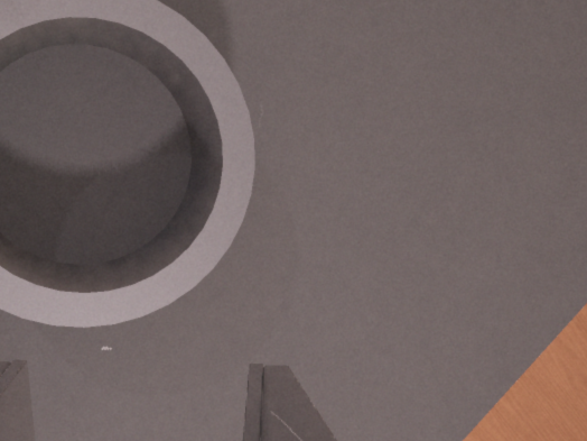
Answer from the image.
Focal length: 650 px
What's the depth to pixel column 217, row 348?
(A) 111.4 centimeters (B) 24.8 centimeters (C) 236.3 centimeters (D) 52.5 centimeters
(B) 24.8 centimeters

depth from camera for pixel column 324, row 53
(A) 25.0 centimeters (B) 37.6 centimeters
(A) 25.0 centimeters

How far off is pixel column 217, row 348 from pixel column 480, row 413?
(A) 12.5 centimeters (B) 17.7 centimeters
(A) 12.5 centimeters

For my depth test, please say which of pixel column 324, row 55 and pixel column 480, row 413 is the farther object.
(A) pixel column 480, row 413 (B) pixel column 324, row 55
(A) pixel column 480, row 413

